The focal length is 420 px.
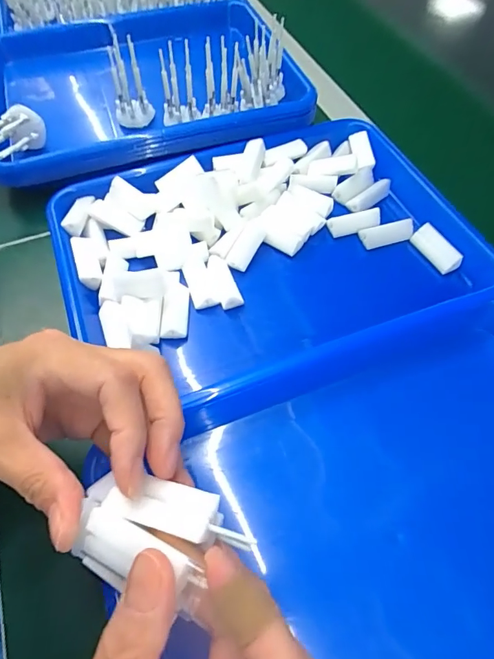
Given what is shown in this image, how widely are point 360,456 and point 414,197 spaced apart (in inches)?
9.51

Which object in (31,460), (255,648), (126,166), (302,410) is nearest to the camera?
(255,648)

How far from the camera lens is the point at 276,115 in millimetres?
415

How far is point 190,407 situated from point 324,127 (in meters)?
0.327

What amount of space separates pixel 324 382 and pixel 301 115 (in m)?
0.285

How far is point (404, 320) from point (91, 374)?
0.732 ft

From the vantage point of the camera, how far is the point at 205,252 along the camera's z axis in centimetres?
35.8

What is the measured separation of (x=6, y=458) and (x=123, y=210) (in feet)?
0.826

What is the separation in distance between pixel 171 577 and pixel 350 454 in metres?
0.189

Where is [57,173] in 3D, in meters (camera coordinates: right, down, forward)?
(-0.175, -0.144, 0.385)

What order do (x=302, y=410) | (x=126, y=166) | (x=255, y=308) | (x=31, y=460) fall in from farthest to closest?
(x=126, y=166) → (x=255, y=308) → (x=302, y=410) → (x=31, y=460)

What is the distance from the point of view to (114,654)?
0.453 ft

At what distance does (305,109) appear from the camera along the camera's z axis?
427 millimetres

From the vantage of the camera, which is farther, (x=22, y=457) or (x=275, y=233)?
(x=275, y=233)

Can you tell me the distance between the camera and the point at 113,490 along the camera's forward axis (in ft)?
0.583

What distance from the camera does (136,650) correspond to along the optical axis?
13.9 centimetres

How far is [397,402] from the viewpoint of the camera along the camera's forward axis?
32.0 cm

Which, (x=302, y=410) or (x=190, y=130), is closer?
(x=302, y=410)

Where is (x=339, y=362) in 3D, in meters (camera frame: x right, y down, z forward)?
(0.067, 0.024, 0.302)

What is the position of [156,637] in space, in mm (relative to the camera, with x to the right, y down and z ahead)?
(-31, 105, 142)

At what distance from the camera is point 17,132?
1.294 feet

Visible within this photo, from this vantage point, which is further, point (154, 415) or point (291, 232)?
point (291, 232)

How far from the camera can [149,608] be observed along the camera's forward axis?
0.145m
